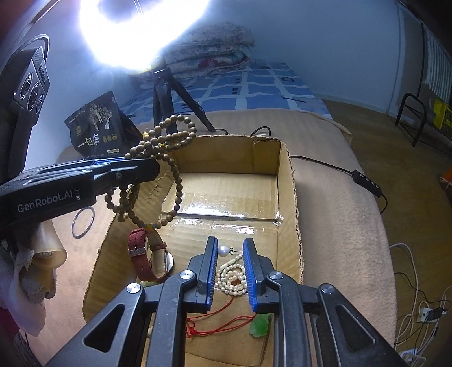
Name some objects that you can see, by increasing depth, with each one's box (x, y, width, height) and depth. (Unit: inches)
1. red strap watch: [128, 229, 43, 53]; 5.5 in
2. white pearl necklace: [216, 253, 31, 43]; 6.3 in
3. black tripod: [151, 57, 65, 77]; 8.6 in
4. black inline switch: [352, 170, 30, 28]; 8.8 in
5. cardboard box: [83, 135, 220, 231]; 9.4 in
6. black packaging bag: [64, 91, 78, 68]; 12.5 in

